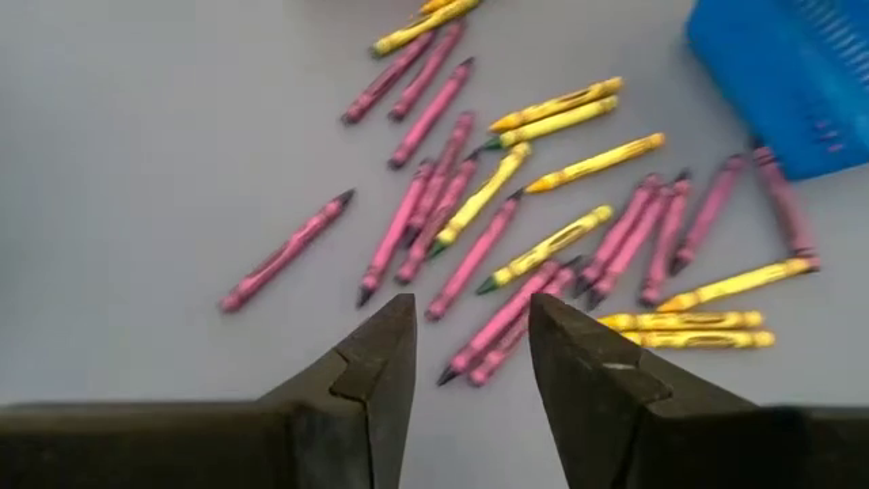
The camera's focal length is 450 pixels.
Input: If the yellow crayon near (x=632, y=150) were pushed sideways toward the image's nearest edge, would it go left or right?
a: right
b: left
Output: a: right
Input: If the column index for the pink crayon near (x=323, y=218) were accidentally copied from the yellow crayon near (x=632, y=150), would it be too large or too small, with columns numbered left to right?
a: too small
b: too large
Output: b: too large
